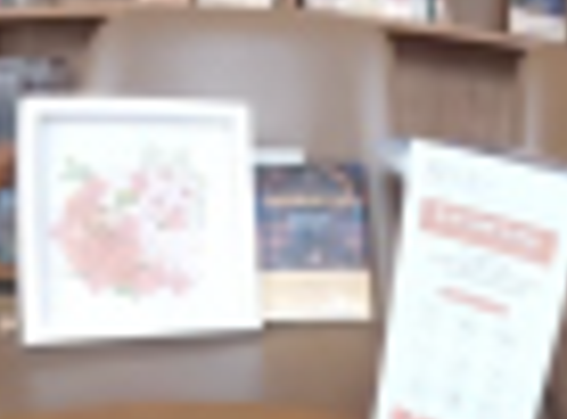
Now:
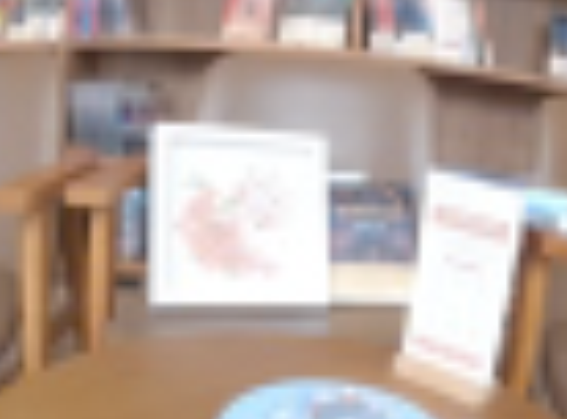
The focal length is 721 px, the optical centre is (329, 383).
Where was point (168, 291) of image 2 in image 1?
[44, 322]
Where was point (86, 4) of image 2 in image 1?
out of view
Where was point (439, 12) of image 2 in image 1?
out of view
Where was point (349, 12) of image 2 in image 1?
out of view
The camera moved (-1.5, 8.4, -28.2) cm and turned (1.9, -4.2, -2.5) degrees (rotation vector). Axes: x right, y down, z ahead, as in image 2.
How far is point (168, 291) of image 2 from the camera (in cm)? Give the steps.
In image 1: (44, 322)
Lens distortion: too large to triangulate
Depth ≈ 106.6 cm
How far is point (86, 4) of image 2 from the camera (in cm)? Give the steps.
In image 1: out of view, so can't triangulate
Depth ≈ 186.6 cm
